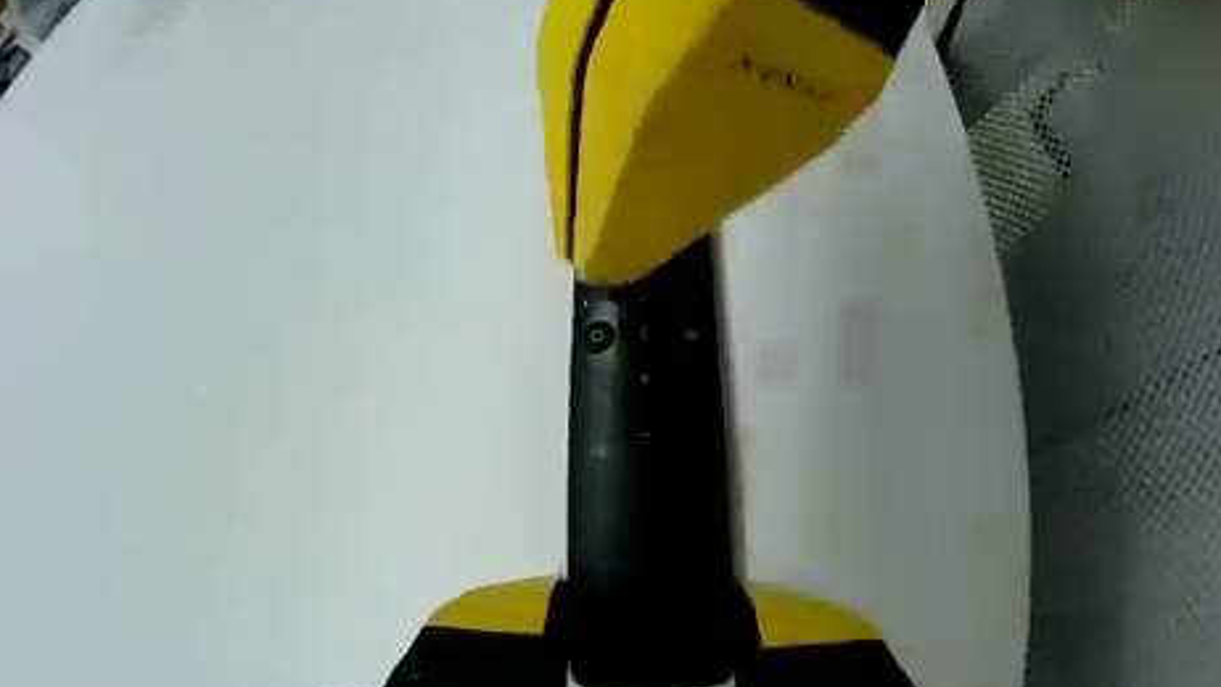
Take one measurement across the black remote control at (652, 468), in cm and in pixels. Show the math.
Real size ≈ 3.6 cm
Endpoints: (568, 476), (729, 462)
Size in pixels = sqrt((729 - 568)^2 + (476 - 462)^2) = 162 px
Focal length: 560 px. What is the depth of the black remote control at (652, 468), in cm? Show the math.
Distance from the camera = focal length * real size / size in pixels = 560 * 3.6 / 162 = 12.4 cm
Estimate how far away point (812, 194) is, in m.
0.176
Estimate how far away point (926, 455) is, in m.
0.135
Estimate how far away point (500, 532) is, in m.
0.132
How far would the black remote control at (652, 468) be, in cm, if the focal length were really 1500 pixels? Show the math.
Distance from the camera = focal length * real size / size in pixels = 1500 * 3.6 / 162 = 33.3 cm
